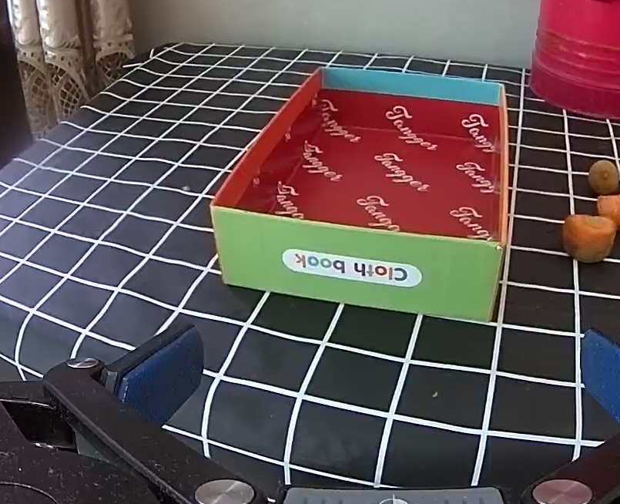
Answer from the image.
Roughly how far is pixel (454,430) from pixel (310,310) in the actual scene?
About 0.110 metres.
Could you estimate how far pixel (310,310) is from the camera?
About 0.328 metres.
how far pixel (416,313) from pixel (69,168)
About 0.333 metres.
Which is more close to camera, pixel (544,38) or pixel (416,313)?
Pixel (416,313).
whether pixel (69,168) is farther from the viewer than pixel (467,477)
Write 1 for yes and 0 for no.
1
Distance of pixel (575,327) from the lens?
About 0.299 metres.
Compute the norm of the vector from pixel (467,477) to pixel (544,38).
About 0.464 metres.
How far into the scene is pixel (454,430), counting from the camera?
About 0.257 metres.
